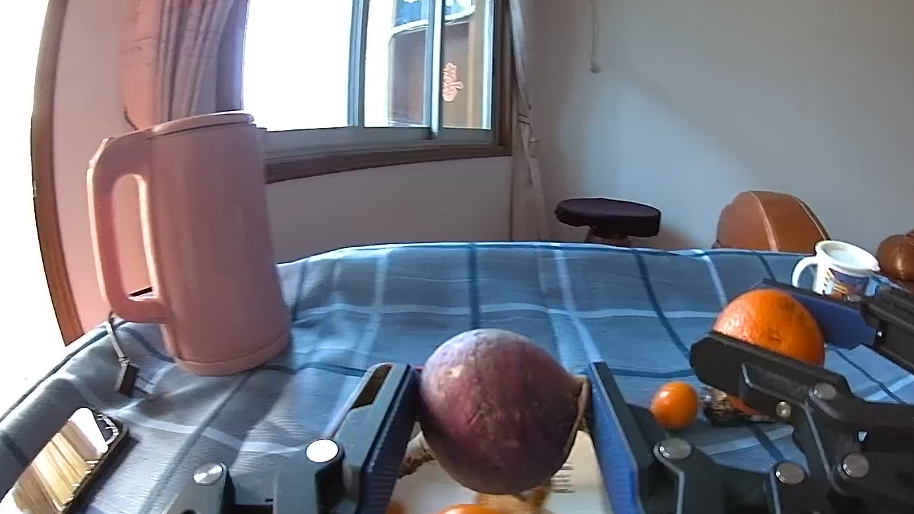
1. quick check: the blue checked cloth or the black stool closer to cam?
The blue checked cloth.
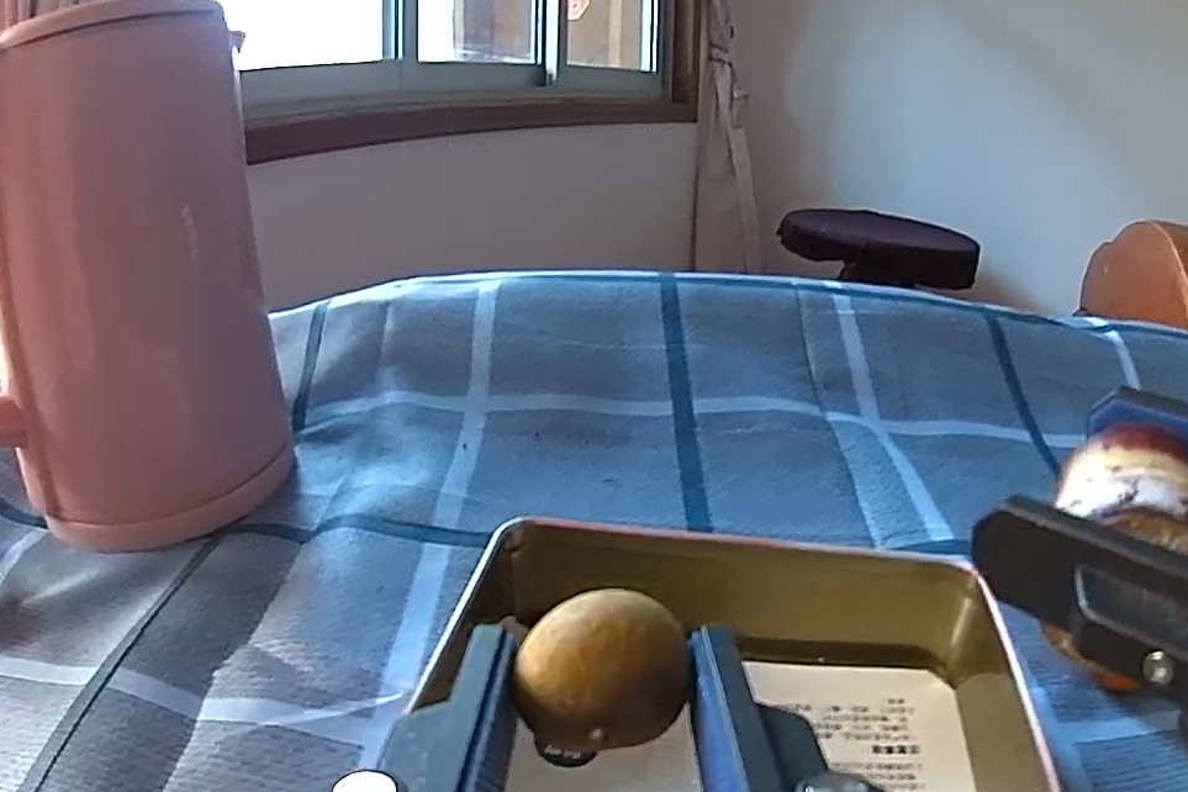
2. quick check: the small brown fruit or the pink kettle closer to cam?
The small brown fruit.
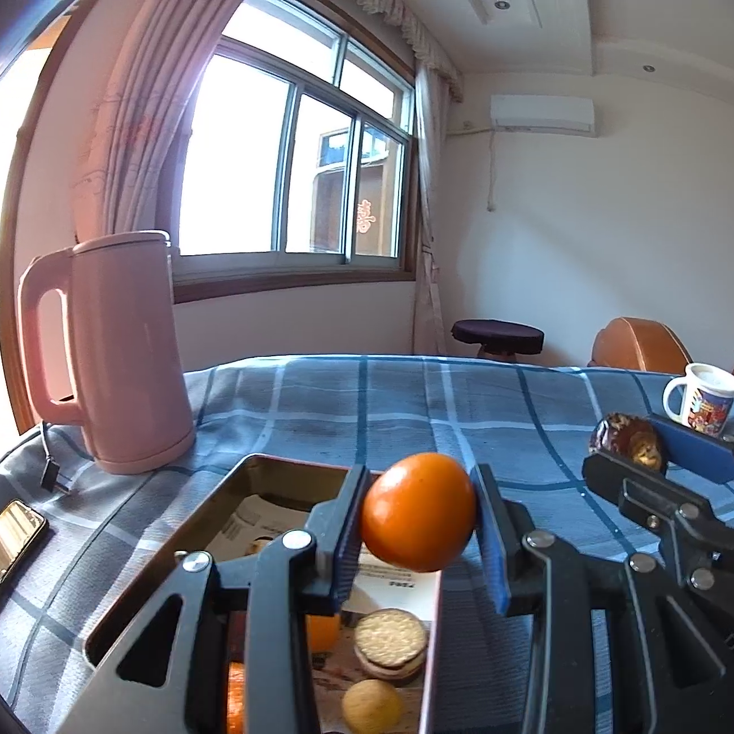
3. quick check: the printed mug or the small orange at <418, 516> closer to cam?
The small orange.
